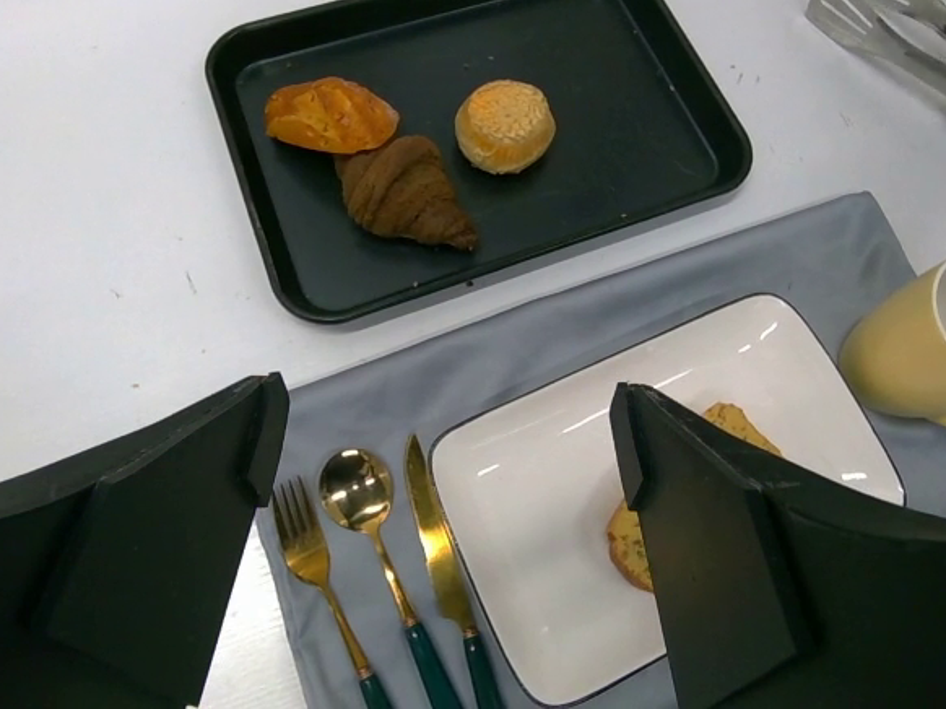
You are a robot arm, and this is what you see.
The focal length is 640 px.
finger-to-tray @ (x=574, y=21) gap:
44 centimeters
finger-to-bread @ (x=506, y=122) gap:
31 centimeters
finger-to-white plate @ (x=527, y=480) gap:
23 centimeters
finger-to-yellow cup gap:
31 centimeters
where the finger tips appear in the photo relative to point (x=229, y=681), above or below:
above
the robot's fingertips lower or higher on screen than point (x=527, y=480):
higher
